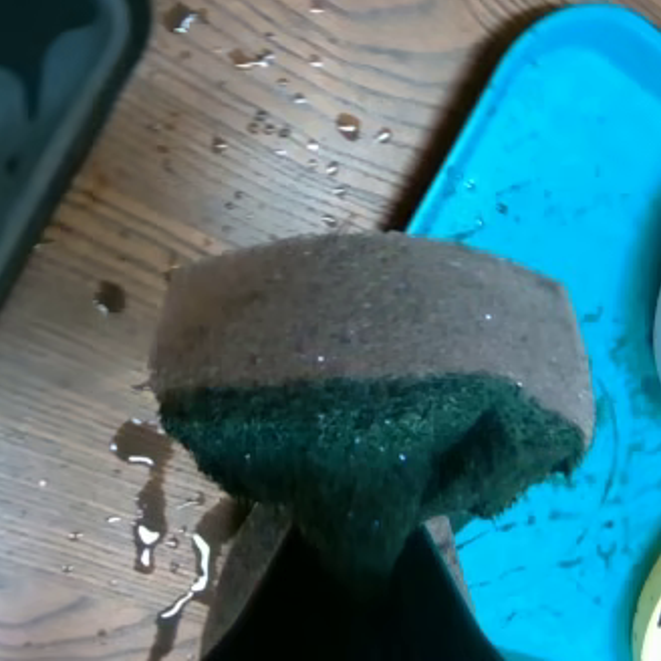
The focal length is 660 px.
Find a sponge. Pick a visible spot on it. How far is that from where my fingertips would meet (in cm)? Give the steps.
Where the fingertips would meet: pixel (346, 531), depth ≈ 9.5 cm
Sponge: pixel (375, 387), depth ≈ 7.3 cm
Forward = object depth - fingertip depth = 7.3 - 9.5 = -2.2 cm
Right of the fingertips ≈ 0.3 cm
Down from the fingertips ≈ -2.4 cm
Distance = sqrt(forward^2 + right^2 + down^2) = sqrt((-2.2)^2 + 0.3^2 + (-2.4)^2) = 3.3 cm
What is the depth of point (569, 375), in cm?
9.0
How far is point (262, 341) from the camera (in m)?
0.077
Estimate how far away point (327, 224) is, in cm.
26.1
